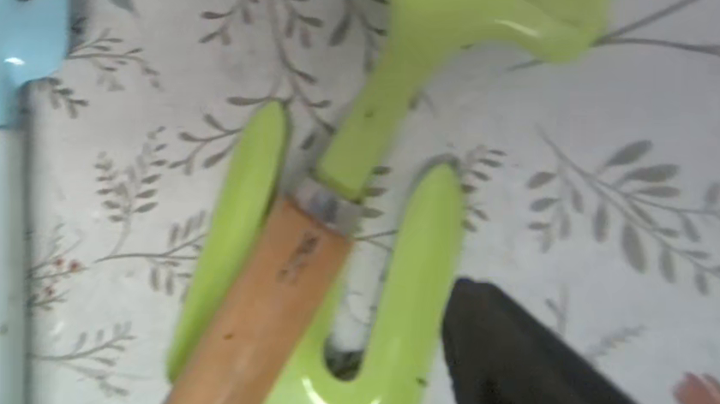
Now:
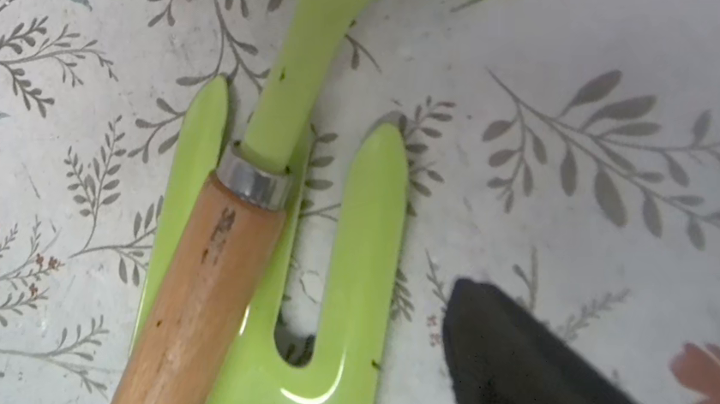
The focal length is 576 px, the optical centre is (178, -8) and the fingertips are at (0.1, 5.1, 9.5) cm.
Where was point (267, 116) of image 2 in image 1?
[346, 148]
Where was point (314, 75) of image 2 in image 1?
[395, 115]
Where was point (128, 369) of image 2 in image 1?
[176, 377]
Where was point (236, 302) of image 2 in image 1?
[305, 320]
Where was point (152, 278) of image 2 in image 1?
[199, 290]
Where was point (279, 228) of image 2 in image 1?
[348, 252]
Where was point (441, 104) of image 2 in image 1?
[492, 152]
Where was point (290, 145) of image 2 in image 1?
[363, 177]
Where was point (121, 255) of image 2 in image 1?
[153, 264]
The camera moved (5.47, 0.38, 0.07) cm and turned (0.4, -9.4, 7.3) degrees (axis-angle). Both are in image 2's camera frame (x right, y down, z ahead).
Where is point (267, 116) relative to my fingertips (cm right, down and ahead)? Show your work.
Match in image 1: (346, 148)
Lens distortion: small
With the camera's turn undone = (346, 148) rotated by (-0.4, 9.4, -7.3) degrees = (476, 133)
Disparity in x = 476 - 267 = 209 px
Pixels from centre = 476 - 178 = 298 px
Depth = (focal length · move right - pixels from centre · move ahead) / disparity = (576 · 5.47 - 298 · 0.07) / 209 = (3150.72 - 20.86) / 209 = 3129.86 / 209 = 15.0 cm
Right of the camera ≈ 2.3 cm
Down from the camera ≈ 3.0 cm
From the fingertips = (right, down, depth) - fingertips = (2.3, 3.0, 15.0) - (0.1, 5.1, 9.5) = (2.2, -2.1, 5.5) cm
Between the fingers? no
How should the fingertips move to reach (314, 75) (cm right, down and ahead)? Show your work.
Match in image 1: (395, 115)
Lens distortion: small
With the camera's turn undone = (395, 115) rotated by (-0.4, 9.4, -7.3) degrees = (527, 92)
Disparity in x = 527 - 314 = 213 px
Pixels from centre = 527 - 178 = 349 px
Depth = (focal length · move right - pixels from centre · move ahead) / disparity = (576 · 5.47 - 349 · 0.07) / 213 = (3150.72 - 24.43) / 213 = 3126.29 / 213 = 14.7 cm
Right of the camera = (x - centre x) · depth / focal length = (314 - 178) · 14.7 / 576 = 3.5 cm
Down from the camera = (y - centre y) · depth / focal length = (75 - (-8)) · 14.7 / 576 = 2.1 cm
From the fingertips = (right, down, depth) - fingertips = (3.5, 2.1, 14.7) - (0.1, 5.1, 9.5) = (3.4, -3.0, 5.2) cm
Between the fingers? no
